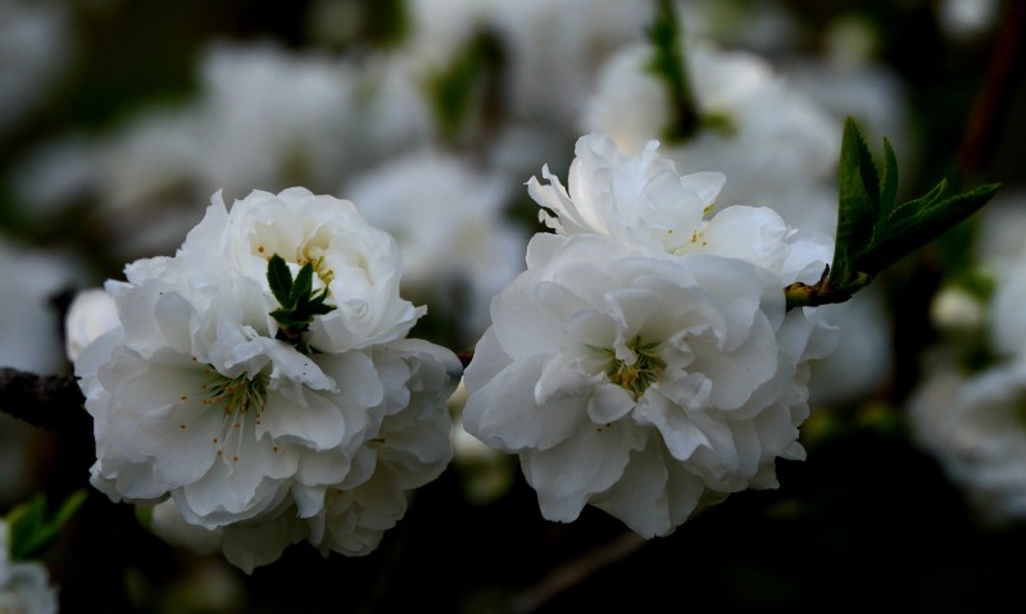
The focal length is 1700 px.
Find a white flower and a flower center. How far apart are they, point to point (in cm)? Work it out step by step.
White flower: pixel (255, 383), depth ≈ 22.1 cm
Flower center: pixel (235, 409), depth ≈ 21.8 cm
Offset across the image ≈ 0.4 cm
Depth offset = 22.1 - 21.8 = 0.3 cm
Total distance = √(offset across the image² + depth offset²) = √(0.4² + 0.3²) = 0.5 cm
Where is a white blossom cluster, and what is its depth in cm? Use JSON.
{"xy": [648, 345], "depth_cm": 21.3}
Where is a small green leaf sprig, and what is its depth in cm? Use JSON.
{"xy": [879, 221], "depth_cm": 20.9}
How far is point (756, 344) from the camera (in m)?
0.204
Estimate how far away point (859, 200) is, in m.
0.208
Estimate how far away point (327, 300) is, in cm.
21.0
